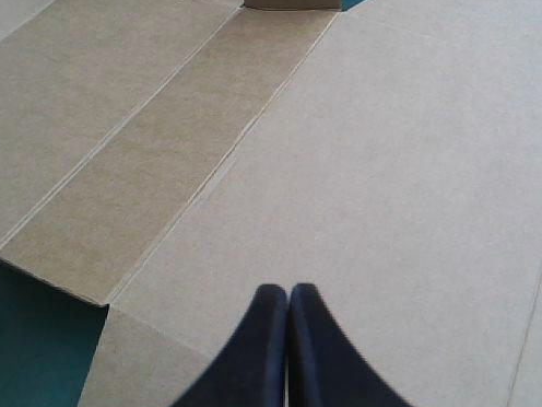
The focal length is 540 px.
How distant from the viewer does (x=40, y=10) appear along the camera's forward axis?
1.632 ft

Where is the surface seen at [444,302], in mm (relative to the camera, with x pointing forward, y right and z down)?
(268, 85, 49)

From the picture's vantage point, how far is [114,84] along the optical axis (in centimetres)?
40.8

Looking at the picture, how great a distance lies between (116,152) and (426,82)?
8.49 inches

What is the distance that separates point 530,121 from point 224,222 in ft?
0.659

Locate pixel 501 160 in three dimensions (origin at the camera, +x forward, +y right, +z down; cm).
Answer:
(31.9, 13.6, -2.6)

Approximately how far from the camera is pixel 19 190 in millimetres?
349

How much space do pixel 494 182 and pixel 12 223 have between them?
0.939 ft

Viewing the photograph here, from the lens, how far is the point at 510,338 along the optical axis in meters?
0.255

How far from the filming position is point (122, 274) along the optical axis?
29.9 cm

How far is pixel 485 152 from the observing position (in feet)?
1.062

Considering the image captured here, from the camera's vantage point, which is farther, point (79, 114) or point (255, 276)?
point (79, 114)

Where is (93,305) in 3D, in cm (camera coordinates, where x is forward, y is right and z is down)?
(29.1, -9.4, 5.4)

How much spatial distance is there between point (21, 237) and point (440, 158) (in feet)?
0.833

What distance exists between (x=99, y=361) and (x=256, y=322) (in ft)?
0.641

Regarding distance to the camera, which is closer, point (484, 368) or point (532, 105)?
point (484, 368)

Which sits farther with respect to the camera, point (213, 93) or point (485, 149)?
point (213, 93)

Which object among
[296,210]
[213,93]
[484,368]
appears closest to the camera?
[484,368]

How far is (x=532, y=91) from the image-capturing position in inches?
13.95

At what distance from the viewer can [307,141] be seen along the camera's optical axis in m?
0.340

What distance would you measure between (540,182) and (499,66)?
10.7 cm

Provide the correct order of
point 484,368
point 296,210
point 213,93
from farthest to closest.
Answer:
point 213,93
point 296,210
point 484,368

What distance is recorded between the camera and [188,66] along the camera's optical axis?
41.1cm
